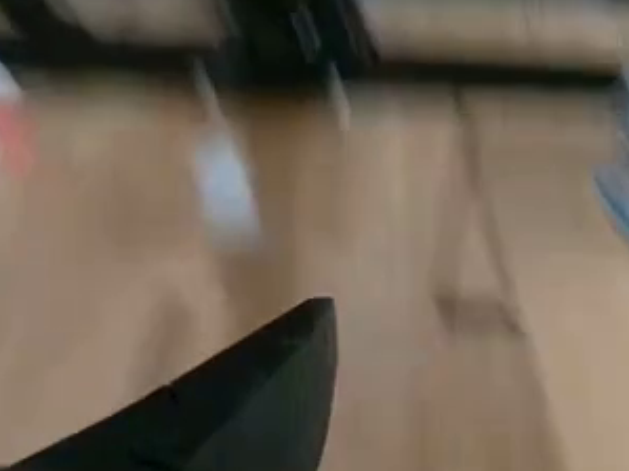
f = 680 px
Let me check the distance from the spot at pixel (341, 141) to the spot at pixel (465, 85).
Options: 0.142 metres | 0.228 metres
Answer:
0.142 metres
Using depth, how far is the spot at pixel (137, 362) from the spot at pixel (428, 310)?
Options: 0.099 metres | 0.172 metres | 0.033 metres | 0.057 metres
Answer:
0.172 metres
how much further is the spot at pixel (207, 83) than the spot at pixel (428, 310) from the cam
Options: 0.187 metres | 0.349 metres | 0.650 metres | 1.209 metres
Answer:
0.187 metres
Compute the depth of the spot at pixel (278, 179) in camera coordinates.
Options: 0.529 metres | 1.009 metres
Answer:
0.529 metres
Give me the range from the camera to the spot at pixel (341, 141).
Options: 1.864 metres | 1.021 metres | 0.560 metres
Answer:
0.560 metres
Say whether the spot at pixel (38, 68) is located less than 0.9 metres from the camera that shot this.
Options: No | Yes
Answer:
Yes
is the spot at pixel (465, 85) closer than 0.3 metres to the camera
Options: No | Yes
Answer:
No
